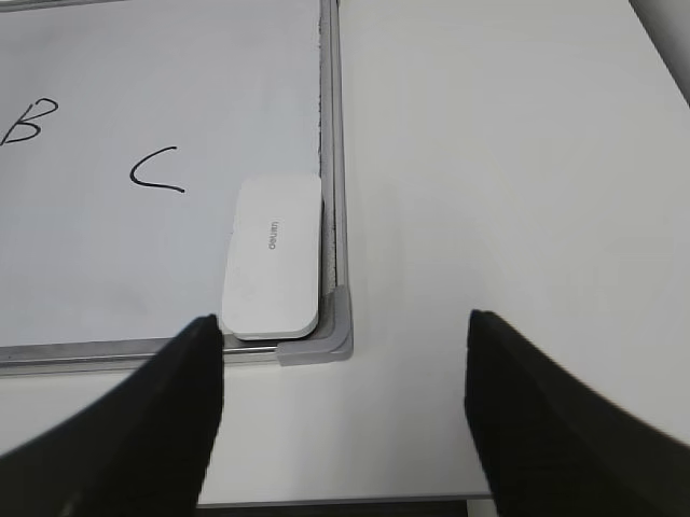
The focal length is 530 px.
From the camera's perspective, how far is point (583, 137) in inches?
17.06

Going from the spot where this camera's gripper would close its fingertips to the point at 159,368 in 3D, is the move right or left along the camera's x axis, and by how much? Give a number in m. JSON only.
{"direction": "left", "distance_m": 0.031}

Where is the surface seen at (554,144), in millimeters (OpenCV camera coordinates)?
(168, -76, 432)

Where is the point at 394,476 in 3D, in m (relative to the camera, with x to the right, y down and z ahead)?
(0.026, 0.134, 0.300)

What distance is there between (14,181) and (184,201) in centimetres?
15.6

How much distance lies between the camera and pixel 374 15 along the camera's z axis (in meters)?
0.553

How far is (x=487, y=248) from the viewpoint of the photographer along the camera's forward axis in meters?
0.381

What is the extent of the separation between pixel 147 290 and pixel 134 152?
0.475 ft

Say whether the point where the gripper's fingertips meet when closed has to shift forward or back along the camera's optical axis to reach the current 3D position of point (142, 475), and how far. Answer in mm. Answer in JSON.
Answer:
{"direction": "back", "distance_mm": 46}

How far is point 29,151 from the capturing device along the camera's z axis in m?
0.471

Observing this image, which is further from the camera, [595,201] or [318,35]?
[318,35]

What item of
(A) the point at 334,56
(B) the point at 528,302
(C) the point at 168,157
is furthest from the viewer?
(A) the point at 334,56

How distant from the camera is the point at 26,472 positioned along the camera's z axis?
6.5 centimetres

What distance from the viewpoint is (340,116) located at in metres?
0.468

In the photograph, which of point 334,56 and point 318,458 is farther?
point 334,56

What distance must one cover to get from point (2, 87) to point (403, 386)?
490mm

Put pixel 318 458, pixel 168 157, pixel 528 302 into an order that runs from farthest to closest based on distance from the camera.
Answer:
pixel 168 157 > pixel 528 302 > pixel 318 458

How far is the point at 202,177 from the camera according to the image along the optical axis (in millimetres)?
436

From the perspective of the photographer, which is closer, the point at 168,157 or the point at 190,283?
the point at 190,283

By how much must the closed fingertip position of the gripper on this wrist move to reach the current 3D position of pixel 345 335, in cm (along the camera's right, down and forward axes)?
(0.0, 3.6, 21.4)

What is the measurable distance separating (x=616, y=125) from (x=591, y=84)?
0.052m

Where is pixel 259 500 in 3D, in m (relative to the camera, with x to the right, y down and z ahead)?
(-0.050, 0.147, 0.300)

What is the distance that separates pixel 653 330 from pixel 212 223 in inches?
12.27

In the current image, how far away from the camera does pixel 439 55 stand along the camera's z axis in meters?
0.508

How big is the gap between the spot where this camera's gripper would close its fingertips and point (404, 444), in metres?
0.213

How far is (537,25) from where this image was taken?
0.520 m

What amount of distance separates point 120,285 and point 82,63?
0.285m
